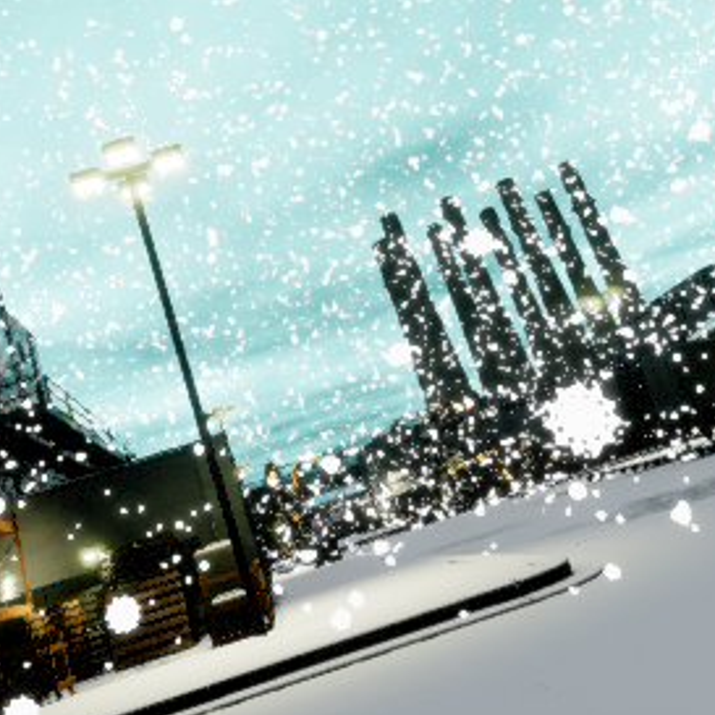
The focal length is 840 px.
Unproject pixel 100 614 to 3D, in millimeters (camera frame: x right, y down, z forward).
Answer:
(-6554, 6396, 20913)

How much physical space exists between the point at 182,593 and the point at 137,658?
181cm

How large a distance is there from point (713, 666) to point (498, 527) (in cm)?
2680

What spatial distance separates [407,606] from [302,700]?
146 inches

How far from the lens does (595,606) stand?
9790mm

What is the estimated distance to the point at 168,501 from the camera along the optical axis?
78.1 ft

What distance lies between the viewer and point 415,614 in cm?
1158

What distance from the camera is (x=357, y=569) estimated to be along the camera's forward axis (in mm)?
28977

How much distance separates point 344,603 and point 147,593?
6.33 meters

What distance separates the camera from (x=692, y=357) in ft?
120

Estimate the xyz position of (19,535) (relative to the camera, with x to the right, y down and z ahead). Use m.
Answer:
(-9.67, 5.02, 23.13)

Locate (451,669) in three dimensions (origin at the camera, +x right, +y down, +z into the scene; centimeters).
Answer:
(85, 305, 876)

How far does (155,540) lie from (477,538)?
38.3 feet

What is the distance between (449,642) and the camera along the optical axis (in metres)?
10.4

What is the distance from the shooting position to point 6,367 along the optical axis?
115 ft

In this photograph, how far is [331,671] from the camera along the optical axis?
10.9 m

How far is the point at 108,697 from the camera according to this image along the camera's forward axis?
43.6ft

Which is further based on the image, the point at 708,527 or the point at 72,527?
the point at 72,527

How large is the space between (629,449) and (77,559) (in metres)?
70.0
